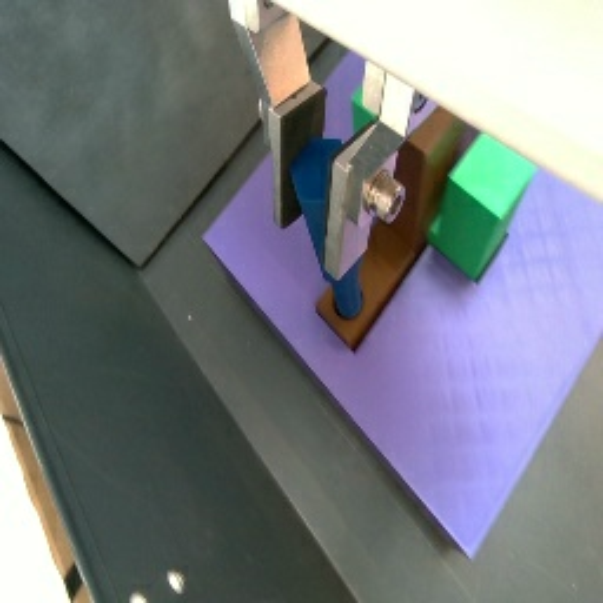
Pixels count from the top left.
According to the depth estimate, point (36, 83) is 0.296 m from the camera.
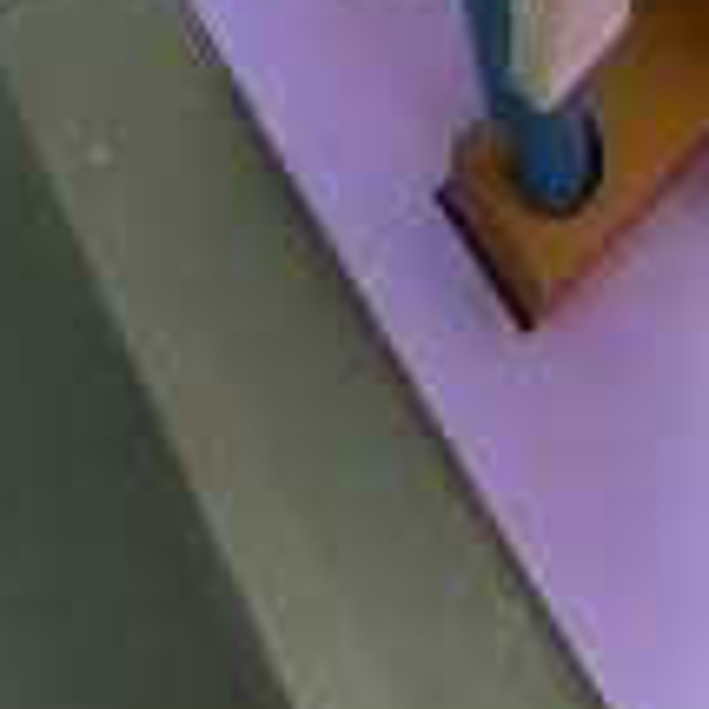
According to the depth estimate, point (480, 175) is 0.206 m from the camera.
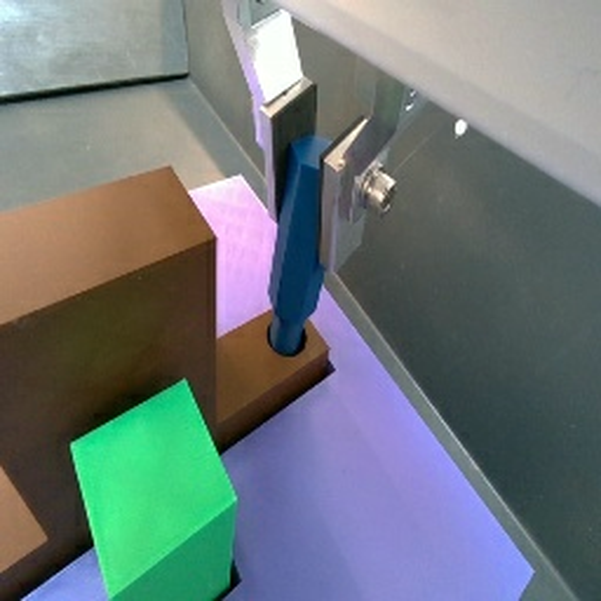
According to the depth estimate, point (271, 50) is 0.124 m from the camera.
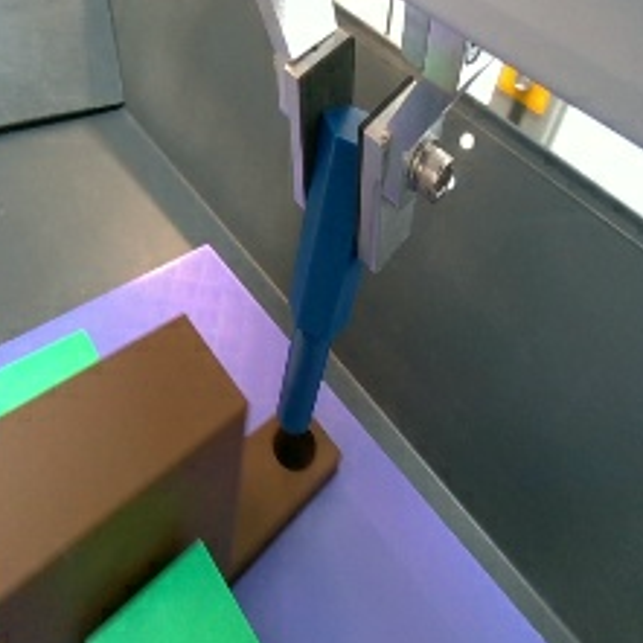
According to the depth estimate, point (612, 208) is 0.209 m from the camera.
